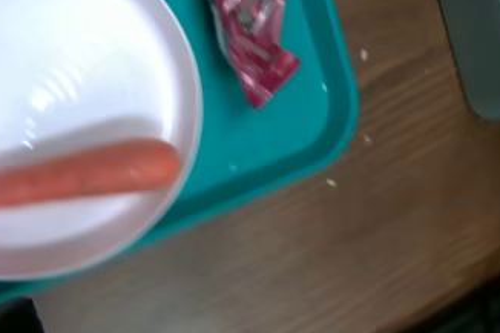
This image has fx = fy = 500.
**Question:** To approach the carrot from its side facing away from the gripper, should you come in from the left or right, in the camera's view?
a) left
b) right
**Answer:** a

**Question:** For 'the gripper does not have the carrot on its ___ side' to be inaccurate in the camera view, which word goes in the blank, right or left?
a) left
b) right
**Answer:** a

